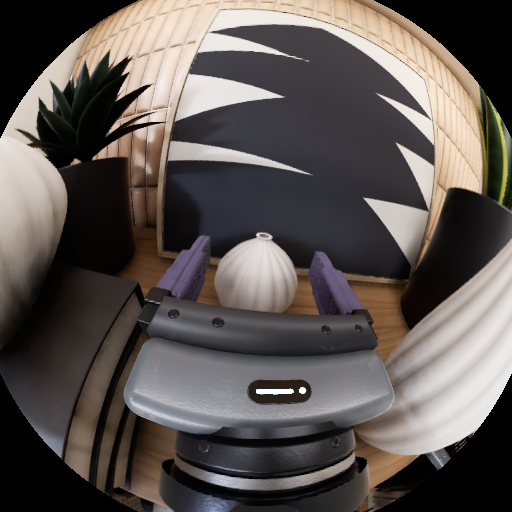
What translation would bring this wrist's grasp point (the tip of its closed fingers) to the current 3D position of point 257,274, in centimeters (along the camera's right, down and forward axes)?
(-0.4, 1.6, 0.0)

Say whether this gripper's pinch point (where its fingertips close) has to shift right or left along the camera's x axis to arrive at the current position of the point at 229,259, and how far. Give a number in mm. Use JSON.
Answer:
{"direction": "left", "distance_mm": 32}

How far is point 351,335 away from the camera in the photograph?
58 mm

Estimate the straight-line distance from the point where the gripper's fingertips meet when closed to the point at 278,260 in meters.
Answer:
0.020

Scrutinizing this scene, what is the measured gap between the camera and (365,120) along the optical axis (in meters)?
0.188

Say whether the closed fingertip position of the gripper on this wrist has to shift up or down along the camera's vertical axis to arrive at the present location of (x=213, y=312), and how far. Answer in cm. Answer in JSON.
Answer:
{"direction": "down", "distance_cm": 2.1}

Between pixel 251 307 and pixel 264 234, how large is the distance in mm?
74

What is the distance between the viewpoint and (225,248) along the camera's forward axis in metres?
0.274

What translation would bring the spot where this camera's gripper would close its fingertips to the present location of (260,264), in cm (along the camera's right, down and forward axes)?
(-0.1, 0.7, 0.3)

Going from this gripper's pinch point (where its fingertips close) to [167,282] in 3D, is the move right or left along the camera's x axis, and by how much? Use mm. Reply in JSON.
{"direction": "left", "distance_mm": 54}

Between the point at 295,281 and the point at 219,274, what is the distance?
0.082 meters

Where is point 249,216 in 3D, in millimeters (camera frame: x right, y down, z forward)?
(-10, -61, 256)

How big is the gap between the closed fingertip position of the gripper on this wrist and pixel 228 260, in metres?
0.038

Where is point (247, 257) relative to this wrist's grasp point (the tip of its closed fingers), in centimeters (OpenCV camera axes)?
(-1.4, 0.0, 0.7)

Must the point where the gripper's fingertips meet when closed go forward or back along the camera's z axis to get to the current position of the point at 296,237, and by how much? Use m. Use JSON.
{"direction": "forward", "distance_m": 0.115}

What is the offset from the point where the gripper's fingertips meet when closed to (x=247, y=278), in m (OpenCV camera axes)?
(-0.013, 0.020, 0.001)

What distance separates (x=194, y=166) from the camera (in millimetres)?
225

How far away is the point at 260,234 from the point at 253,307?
0.073 metres

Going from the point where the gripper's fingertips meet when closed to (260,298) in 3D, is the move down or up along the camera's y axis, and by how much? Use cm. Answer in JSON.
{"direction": "down", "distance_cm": 3.8}

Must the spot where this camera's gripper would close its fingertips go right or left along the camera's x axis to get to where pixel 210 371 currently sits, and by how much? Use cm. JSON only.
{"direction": "left", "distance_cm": 1.9}
